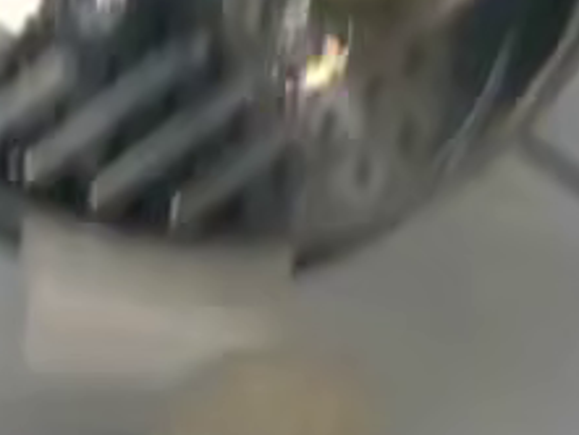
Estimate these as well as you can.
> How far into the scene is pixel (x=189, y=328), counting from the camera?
I'd say 0.274m.
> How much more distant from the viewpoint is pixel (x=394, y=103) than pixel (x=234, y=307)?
Close to 0.076m.
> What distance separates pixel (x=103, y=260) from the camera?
Estimated at 0.263m.
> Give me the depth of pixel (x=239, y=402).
Roughly 0.228m.
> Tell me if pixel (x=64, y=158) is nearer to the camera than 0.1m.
No
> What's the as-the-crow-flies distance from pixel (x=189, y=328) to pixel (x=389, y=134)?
Roughly 0.122m.
